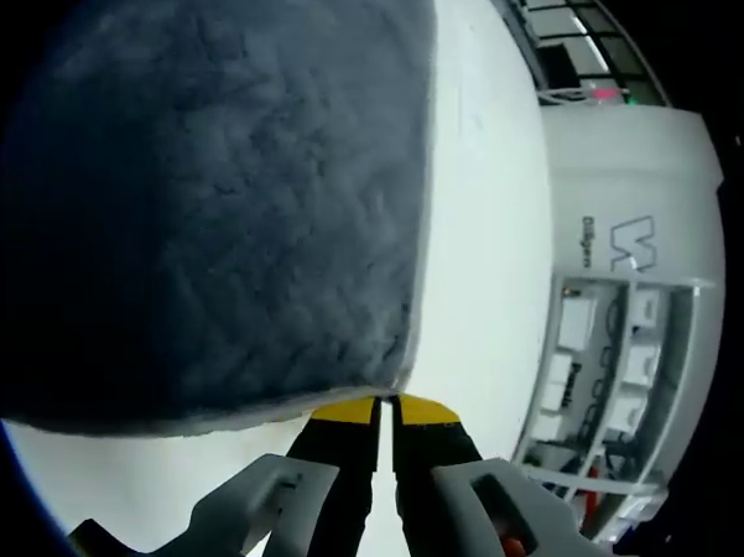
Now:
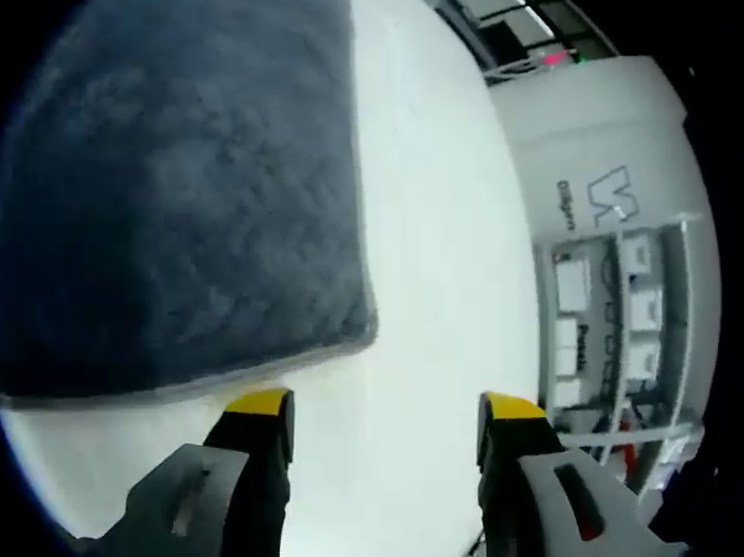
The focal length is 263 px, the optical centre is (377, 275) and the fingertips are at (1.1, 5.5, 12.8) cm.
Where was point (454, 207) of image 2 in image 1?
[499, 230]
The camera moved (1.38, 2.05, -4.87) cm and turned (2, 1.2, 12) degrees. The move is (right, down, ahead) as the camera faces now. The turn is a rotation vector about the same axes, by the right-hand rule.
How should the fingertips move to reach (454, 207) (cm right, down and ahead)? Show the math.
Match in image 1: (499, 230)
Lens distortion: too large to triangulate
Depth by eye ≈ 29.8 cm
Right of the camera ≈ 9.3 cm
Down from the camera ≈ -8.2 cm
From the fingertips = (right, down, depth) − fingertips = (9.3, -8.2, 29.8) − (1.1, 5.5, 12.8) = (8.2, -13.7, 17.0) cm
Between the fingers? no
